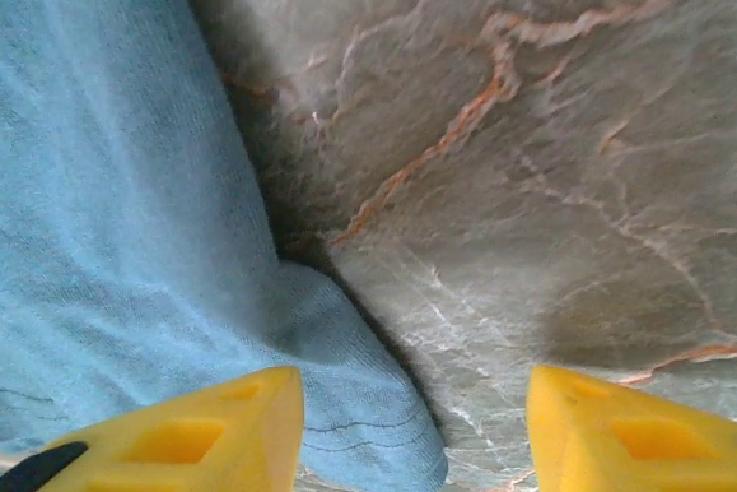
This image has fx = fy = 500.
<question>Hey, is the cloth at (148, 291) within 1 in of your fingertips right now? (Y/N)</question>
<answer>N</answer>
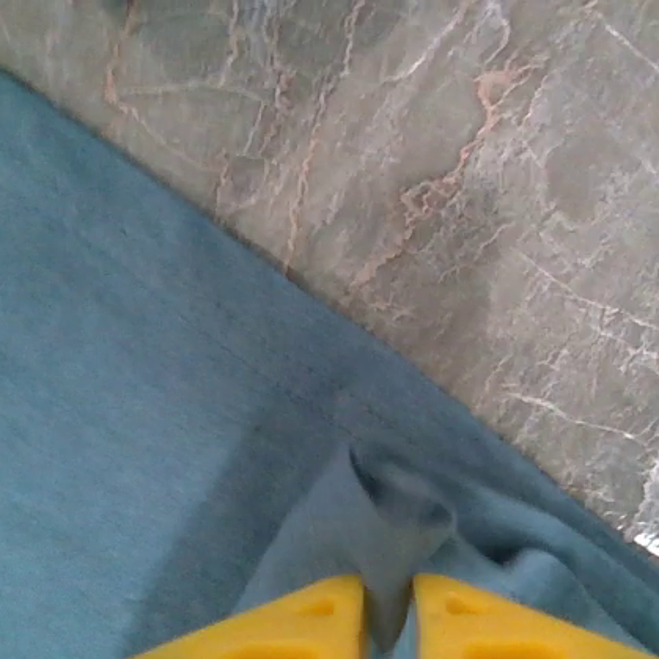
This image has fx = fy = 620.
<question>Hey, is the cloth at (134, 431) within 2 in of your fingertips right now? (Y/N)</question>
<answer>N</answer>
